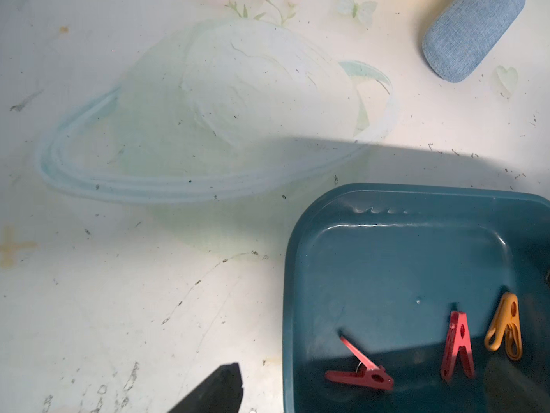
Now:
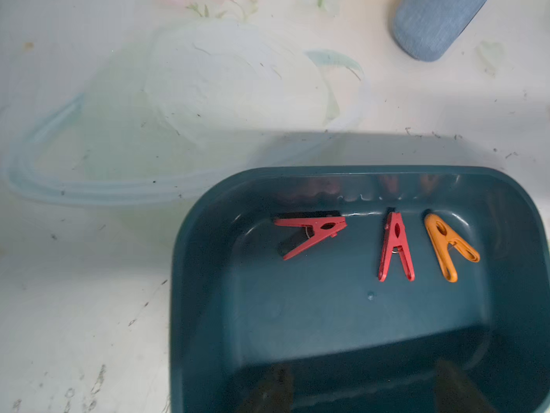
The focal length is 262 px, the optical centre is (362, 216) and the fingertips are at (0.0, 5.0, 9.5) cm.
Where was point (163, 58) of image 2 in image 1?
[202, 56]
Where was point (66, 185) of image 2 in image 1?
[100, 179]
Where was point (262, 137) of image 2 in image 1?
[295, 143]
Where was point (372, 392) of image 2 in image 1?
[418, 388]
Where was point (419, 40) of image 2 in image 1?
[448, 62]
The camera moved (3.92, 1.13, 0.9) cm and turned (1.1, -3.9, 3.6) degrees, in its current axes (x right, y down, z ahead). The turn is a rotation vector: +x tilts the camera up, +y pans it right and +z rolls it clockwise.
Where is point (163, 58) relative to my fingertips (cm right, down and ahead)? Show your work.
Match in image 1: (202, 56)
Lens distortion: small
Corrected for the turn = (202, 56) rotated by (-1.1, 3.9, -3.6) degrees = (218, 78)
Parallax in x = 218 − 163 = 55 px
Pixels from centre = 218 − 362 = -144 px
Depth = (focal length × move right − pixels from centre × move ahead) / parallax = (262 × 3.92 − (-144) × 0.9) / 55 = (1027.04 − (-129.6)) / 55 = 1156.64 / 55 = 21.0 cm
Right of the camera ≈ -15.9 cm
Down from the camera ≈ -11.9 cm
Offset = (right, down, depth) − fingertips = (-15.9, -11.9, 21.0) − (0.0, 5.0, 9.5) = (-15.9, -16.9, 11.5) cm
Would the fingertips close on that exact spot? no
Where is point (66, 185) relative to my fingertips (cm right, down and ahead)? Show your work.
Match in image 1: (100, 179)
Lens distortion: small
Corrected for the turn = (100, 179) rotated by (-1.1, 3.9, -3.6) degrees = (132, 201)
Parallax in x = 132 − 66 = 66 px
Pixels from centre = 132 − 362 = -230 px
Depth = (focal length × move right − pixels from centre × move ahead) / parallax = (262 × 3.92 − (-230) × 0.9) / 66 = (1027.04 − (-207)) / 66 = 1234.04 / 66 = 18.7 cm
Right of the camera = (x − centre x) × depth / focal length = (66 − 362) × 18.7 / 262 = -21.1 cm
Down from the camera = (y − centre y) × depth / focal length = (185 − 216) × 18.7 / 262 = -2.2 cm
Offset = (right, down, depth) − fingertips = (-21.1, -2.2, 18.7) − (0.0, 5.0, 9.5) = (-21.1, -7.2, 9.2) cm
Would the fingertips close on that exact spot? no
